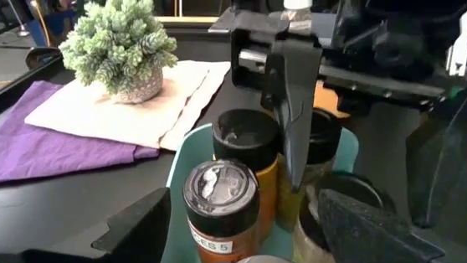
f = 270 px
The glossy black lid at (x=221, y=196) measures 4 cm across.
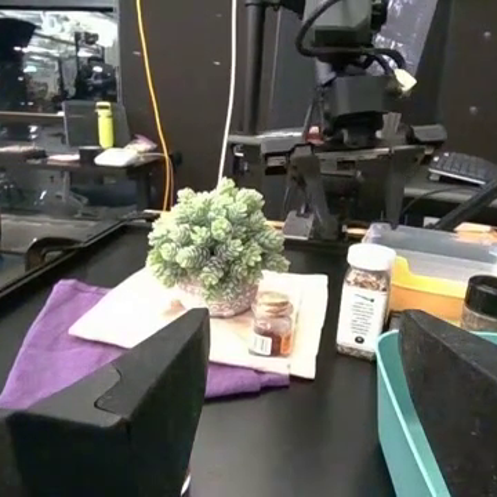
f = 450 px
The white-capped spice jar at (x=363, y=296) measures 4 cm across.
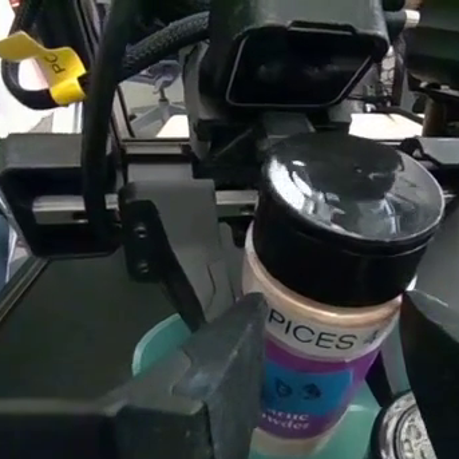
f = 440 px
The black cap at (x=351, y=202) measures 4 cm across.
